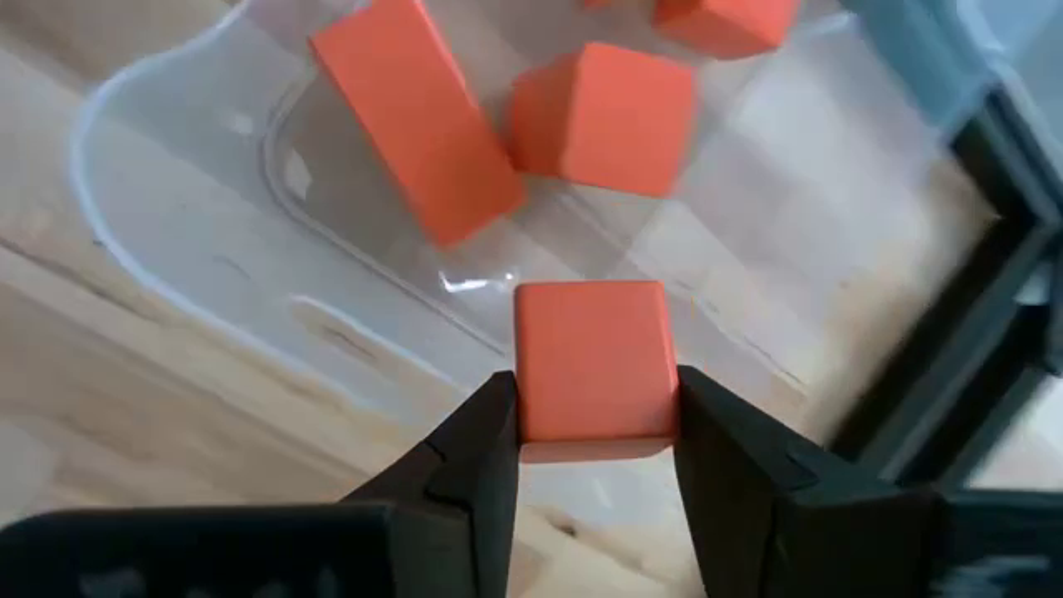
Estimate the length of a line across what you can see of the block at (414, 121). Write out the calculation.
Actual size ≈ 2.7 cm
Edges: (376, 144), (466, 90)
Size in the image = sqrt((466 - 376)^2 + (144 - 90)^2) = 105 px
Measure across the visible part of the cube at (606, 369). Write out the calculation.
Actual size ≈ 2.9 cm
Edges: (517, 373), (674, 367)
Size in the image = sqrt((674 - 517)^2 + (373 - 367)^2) = 157 px
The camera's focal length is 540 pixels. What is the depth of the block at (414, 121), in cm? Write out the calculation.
Distance = focal length * actual size / size in the image = 540 * 2.7 / 105 = 13.9 cm
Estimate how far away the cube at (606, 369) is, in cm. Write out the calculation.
Distance = focal length * actual size / size in the image = 540 * 2.9 / 157 = 10.0 cm
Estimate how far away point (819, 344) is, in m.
0.246
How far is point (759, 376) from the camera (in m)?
0.242
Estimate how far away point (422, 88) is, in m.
0.135
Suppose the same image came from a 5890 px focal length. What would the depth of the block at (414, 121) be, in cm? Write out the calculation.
Distance = focal length * actual size / size in the image = 5890 * 2.7 / 105 = 151.5 cm
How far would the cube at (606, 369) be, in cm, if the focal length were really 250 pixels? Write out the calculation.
Distance = focal length * actual size / size in the image = 250 * 2.9 / 157 = 4.6 cm
